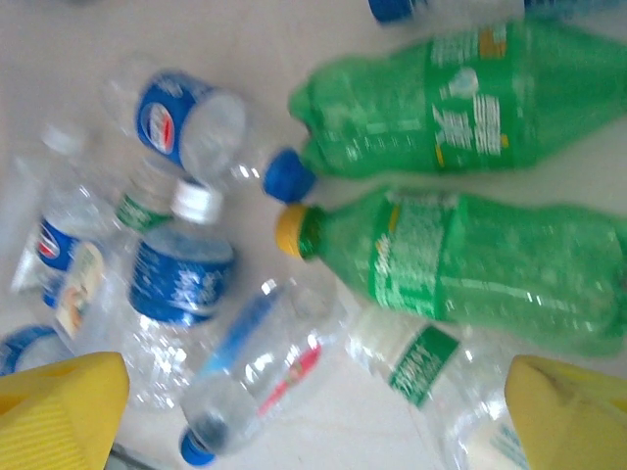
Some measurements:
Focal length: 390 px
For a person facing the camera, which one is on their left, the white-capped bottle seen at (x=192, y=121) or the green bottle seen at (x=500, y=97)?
the green bottle
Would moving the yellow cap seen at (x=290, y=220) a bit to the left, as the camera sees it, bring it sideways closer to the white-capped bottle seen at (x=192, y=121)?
yes
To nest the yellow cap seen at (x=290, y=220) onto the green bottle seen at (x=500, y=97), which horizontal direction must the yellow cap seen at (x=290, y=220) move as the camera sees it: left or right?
right
